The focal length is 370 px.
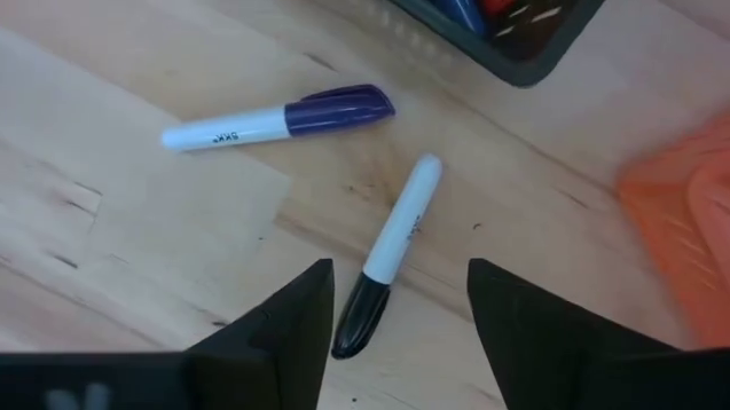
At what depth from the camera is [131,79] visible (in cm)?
14.7

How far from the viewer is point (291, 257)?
0.154 metres

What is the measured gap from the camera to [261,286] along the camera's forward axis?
15.7cm

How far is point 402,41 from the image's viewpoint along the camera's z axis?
0.442 ft

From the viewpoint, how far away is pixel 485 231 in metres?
0.144

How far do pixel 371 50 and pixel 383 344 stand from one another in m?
0.117

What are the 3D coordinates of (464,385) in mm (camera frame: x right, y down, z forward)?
(42, 76, 156)

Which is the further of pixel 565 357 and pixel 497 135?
pixel 497 135

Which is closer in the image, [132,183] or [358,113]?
[358,113]

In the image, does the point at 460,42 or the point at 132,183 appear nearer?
the point at 460,42

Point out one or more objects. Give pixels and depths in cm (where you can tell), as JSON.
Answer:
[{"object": "black slotted basket", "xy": [501, 32]}, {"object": "white black-capped marker", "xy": [389, 251], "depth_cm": 13.9}]

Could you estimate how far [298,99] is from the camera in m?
0.142

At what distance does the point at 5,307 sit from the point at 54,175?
0.071 metres

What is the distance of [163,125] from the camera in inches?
5.88

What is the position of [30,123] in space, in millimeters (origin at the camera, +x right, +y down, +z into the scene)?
(-140, -34, 155)

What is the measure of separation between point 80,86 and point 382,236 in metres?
0.136

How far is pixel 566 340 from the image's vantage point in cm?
6.2

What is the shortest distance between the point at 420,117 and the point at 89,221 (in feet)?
0.482
